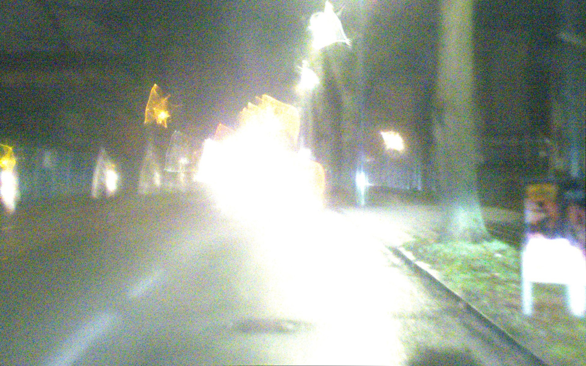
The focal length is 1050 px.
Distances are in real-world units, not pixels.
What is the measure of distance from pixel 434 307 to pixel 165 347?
3418 mm

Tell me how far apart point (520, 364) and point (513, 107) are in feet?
225

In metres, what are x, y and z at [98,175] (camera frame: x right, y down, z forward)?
(-10.33, -0.20, 56.00)

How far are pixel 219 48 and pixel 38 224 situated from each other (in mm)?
25064

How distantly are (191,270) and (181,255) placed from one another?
1.67m

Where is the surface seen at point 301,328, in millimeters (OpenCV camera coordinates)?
(90, 1340, 9449)

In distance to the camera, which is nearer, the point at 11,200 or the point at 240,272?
the point at 240,272

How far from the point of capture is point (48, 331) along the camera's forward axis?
9.35 meters

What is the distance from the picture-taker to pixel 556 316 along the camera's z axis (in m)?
9.48

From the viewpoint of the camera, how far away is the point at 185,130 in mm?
56247

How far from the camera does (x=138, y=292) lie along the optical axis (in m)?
11.9

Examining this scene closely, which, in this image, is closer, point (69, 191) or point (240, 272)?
point (240, 272)

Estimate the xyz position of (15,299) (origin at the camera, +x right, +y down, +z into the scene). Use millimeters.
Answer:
(-3043, 1315, 11551)

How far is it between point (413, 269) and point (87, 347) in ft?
22.3

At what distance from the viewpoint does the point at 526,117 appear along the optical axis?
74.8 m

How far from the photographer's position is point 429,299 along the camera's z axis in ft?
38.2

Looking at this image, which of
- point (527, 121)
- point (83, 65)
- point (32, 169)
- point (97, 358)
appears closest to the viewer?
point (97, 358)

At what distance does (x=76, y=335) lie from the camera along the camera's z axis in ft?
29.8

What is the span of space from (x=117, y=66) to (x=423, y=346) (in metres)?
38.1

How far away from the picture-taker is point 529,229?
356 inches

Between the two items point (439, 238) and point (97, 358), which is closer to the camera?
point (97, 358)

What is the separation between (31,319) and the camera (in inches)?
399

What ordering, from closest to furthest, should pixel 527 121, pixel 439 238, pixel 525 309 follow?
pixel 525 309
pixel 439 238
pixel 527 121
